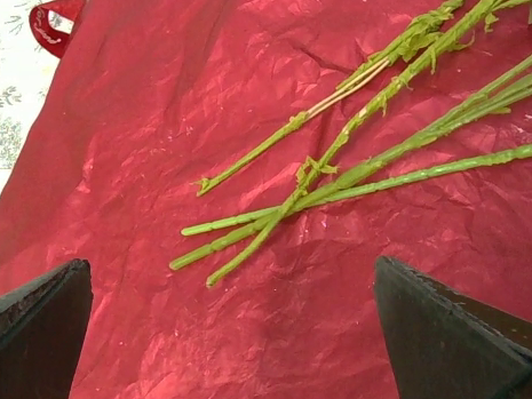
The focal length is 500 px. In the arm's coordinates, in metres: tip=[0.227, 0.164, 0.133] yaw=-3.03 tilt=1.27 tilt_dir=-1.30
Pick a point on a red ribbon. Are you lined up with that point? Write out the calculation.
Red ribbon: pixel (66, 8)
Where the gripper would land, going straight down: (346, 319)
Gap right in the picture ≈ -0.221 m
Gap up in the picture ≈ 0.280 m
Picture right, in the arm's axes = (cos(yaw), sin(yaw)) = (cos(-3.03), sin(-3.03)) = (-0.994, -0.111)
Picture up, in the arm's axes = (-sin(yaw), cos(yaw)) = (0.111, -0.994)
Move = gap right * picture right + gap up * picture up = -0.221 * (-0.994, -0.111) + 0.280 * (0.111, -0.994) = (0.251, -0.254) m
Goal = tip + move = (0.227, 0.164) + (0.251, -0.254) = (0.478, -0.090) m
Distance to move = sqrt(0.251^2 + (-0.254)^2) = 0.357 m
Lined up (within 0.02 m)? 0.357 >= 0.02, so no
